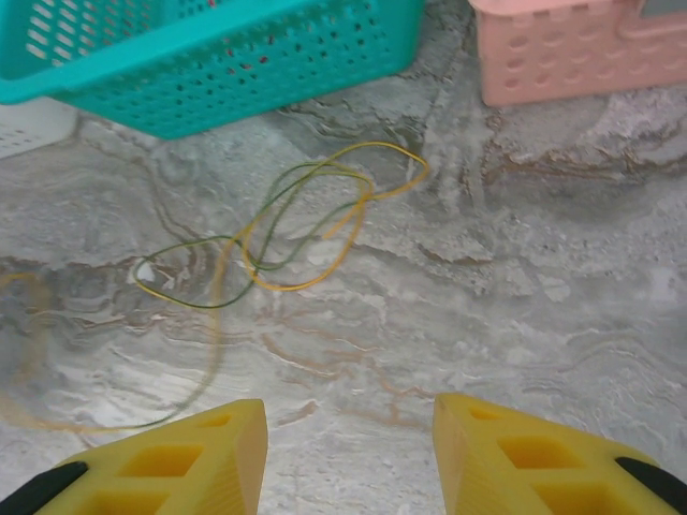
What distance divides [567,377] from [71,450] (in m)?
0.290

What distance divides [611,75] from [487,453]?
0.222 meters

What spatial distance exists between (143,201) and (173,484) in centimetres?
28.2

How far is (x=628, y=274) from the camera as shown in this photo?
0.201 m

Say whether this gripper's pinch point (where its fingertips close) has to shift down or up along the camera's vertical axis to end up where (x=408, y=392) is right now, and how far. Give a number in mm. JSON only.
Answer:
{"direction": "down", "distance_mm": 33}

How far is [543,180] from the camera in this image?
0.740ft

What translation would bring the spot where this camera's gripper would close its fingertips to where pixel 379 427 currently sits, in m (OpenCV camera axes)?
(0.016, 0.051, 0.119)

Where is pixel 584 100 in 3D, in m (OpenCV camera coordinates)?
(0.134, -0.088, 0.232)

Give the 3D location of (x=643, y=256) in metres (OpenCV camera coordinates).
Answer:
(0.145, -0.001, 0.201)

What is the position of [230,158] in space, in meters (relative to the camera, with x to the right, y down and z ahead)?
(-0.080, -0.070, 0.292)

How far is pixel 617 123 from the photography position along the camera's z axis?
0.223 m

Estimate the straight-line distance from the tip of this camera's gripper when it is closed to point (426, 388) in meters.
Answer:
0.129

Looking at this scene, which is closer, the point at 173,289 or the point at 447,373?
the point at 447,373

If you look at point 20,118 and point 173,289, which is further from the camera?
point 20,118

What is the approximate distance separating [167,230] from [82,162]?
115mm

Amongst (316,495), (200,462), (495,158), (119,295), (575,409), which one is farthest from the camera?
(119,295)

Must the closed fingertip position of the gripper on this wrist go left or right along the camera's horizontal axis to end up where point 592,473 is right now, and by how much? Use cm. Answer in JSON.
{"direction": "right", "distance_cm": 3.4}

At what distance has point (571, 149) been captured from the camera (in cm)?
22.6

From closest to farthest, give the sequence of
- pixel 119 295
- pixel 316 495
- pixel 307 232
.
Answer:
1. pixel 316 495
2. pixel 307 232
3. pixel 119 295

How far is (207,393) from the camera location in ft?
0.801

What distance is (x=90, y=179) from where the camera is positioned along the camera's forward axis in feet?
1.066

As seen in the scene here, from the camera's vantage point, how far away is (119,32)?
303mm

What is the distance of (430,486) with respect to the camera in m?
0.198

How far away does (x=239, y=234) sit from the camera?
0.887 ft

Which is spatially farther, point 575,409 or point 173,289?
point 173,289

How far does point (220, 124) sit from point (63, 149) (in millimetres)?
152

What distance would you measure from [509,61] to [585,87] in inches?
2.05
